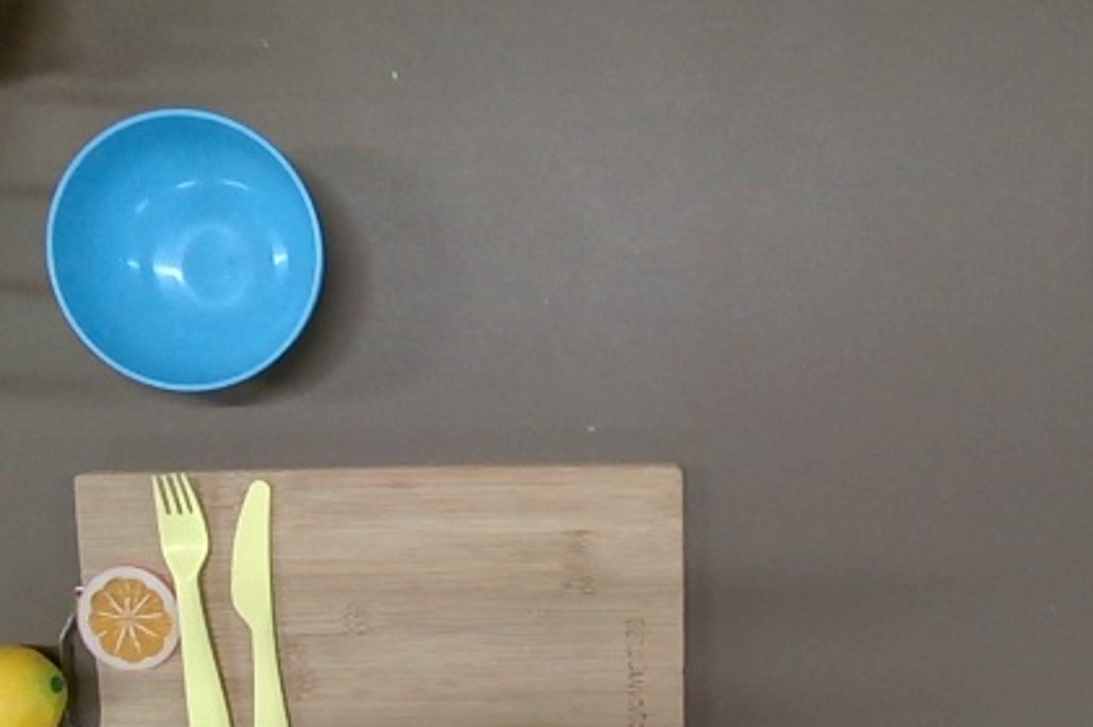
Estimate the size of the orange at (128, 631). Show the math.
Real span ~ 5.6 cm
Opposite edges: (128, 567), (128, 668)
Span in the image = 668 - 567 = 101 px
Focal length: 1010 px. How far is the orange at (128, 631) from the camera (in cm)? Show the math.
Distance from the camera = focal length * real span / span in the image = 1010 * 5.6 / 101 = 56.0 cm
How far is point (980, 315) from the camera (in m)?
0.547
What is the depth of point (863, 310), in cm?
54.7
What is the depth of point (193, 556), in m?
0.544
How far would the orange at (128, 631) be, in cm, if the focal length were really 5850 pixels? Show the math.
Distance from the camera = focal length * real span / span in the image = 5850 * 5.6 / 101 = 324.4 cm
